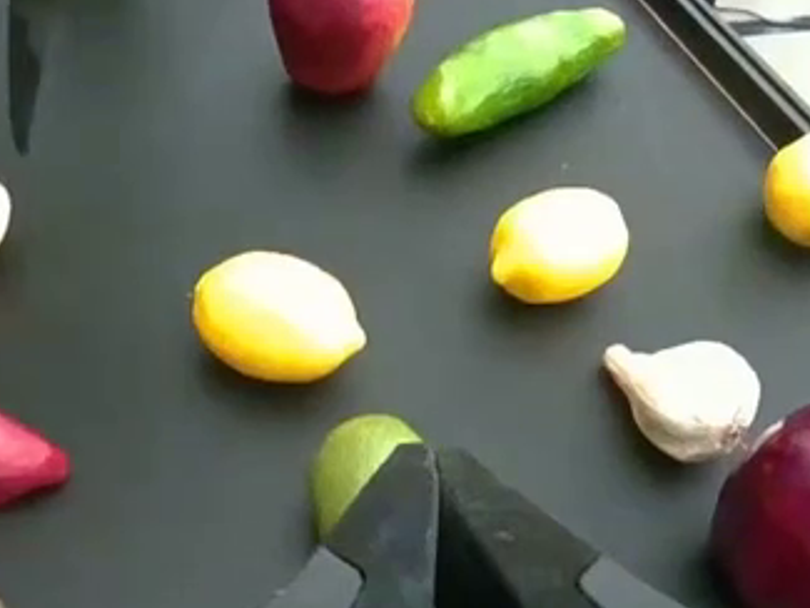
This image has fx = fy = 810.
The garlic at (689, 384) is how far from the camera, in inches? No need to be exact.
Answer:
12
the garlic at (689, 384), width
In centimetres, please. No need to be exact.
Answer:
5
